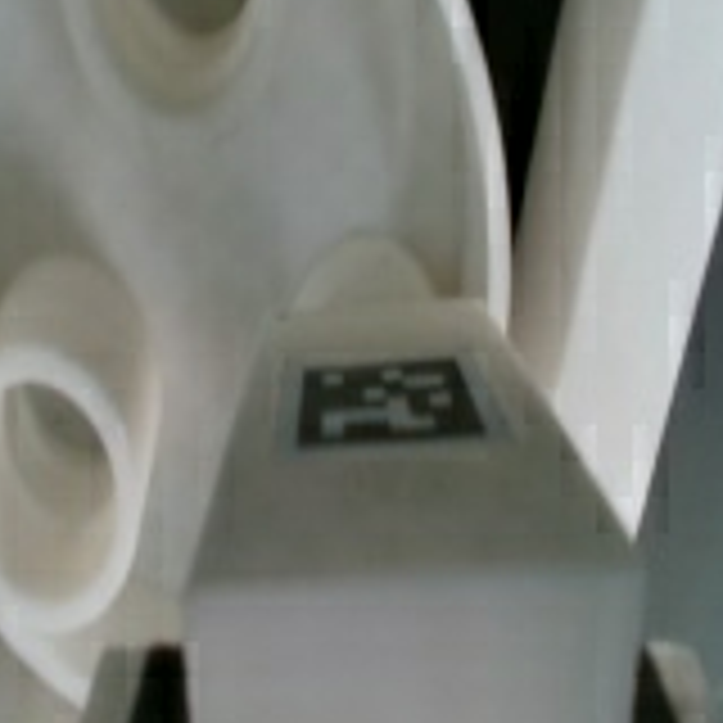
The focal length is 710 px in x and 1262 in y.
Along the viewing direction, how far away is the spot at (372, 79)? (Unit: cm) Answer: 13
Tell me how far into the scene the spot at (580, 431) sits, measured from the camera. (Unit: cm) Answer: 12
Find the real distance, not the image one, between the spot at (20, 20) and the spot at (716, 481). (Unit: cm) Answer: 15
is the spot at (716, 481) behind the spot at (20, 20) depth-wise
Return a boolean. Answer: True
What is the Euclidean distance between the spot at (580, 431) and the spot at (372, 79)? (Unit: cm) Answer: 5
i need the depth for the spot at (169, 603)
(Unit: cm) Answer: 15
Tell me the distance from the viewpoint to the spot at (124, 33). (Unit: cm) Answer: 12
